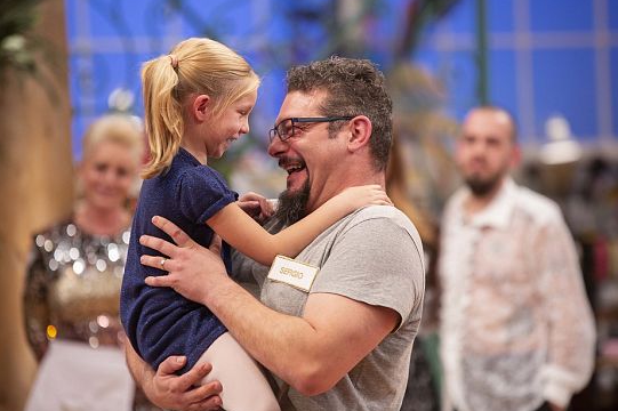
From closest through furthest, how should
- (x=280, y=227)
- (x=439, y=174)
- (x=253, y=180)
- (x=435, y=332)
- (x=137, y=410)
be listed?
1. (x=280, y=227)
2. (x=137, y=410)
3. (x=435, y=332)
4. (x=253, y=180)
5. (x=439, y=174)

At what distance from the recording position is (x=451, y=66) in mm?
12376

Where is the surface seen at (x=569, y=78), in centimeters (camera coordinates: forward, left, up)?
(1593, -204, 100)

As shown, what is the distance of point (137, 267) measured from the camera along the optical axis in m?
3.85

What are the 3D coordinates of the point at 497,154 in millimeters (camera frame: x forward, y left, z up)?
(8424, -781, 211)

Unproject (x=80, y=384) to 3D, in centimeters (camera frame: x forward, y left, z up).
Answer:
(682, 77, -60)

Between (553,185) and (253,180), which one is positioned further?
(553,185)

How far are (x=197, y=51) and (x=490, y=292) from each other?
4.29 m

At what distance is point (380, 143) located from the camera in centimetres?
399

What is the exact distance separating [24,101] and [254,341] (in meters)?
4.62

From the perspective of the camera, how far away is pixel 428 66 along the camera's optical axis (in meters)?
14.9

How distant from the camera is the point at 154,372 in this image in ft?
12.8

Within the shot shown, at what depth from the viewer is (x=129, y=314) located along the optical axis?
152 inches

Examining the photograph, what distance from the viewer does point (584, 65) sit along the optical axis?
622 inches

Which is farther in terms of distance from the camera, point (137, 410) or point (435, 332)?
point (435, 332)

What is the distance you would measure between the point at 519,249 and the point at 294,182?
4.12 m

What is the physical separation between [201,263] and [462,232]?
184 inches

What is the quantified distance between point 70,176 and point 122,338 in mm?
1457

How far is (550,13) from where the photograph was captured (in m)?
15.9

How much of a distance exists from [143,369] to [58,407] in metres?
2.94

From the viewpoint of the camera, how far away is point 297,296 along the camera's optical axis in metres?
3.72

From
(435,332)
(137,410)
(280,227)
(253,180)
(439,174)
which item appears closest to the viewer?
(280,227)

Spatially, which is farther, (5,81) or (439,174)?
(439,174)
